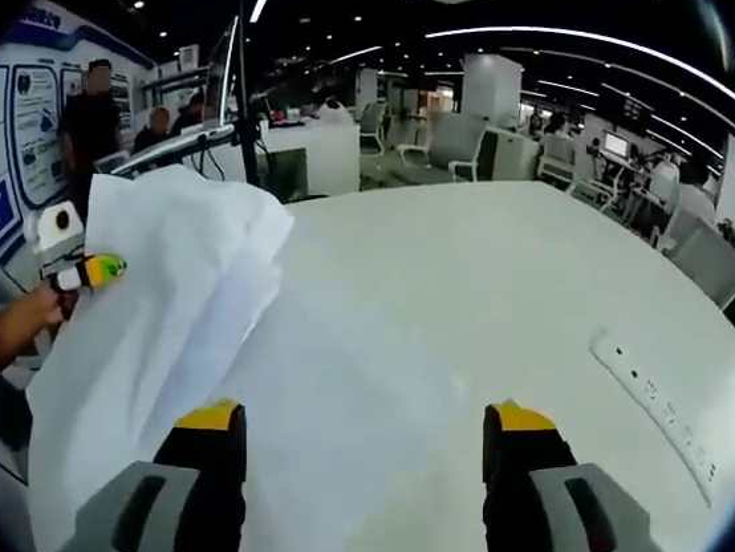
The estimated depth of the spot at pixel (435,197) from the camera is 52 cm.
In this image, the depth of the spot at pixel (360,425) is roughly 16 cm.
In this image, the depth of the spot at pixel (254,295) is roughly 19 cm.
